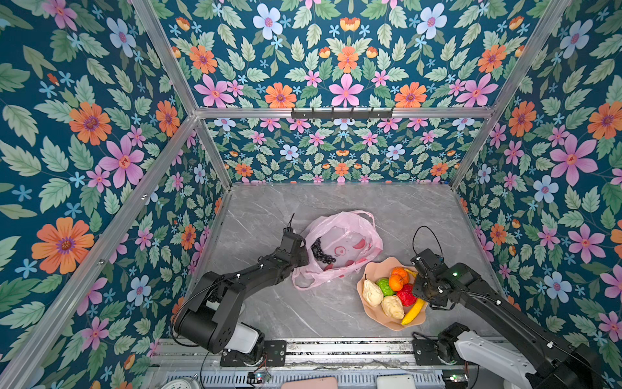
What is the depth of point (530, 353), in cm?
44.1
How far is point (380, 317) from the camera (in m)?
0.798
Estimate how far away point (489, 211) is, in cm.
101.5
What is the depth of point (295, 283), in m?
0.897
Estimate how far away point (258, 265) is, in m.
0.608
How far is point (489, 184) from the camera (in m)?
1.011
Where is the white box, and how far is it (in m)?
(404, 380), 0.689 m
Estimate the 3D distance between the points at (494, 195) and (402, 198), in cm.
37.7
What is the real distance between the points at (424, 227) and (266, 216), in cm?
70.2
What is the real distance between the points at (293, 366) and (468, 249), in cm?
81.1
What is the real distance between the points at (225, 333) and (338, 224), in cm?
56.1
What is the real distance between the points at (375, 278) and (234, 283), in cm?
56.3
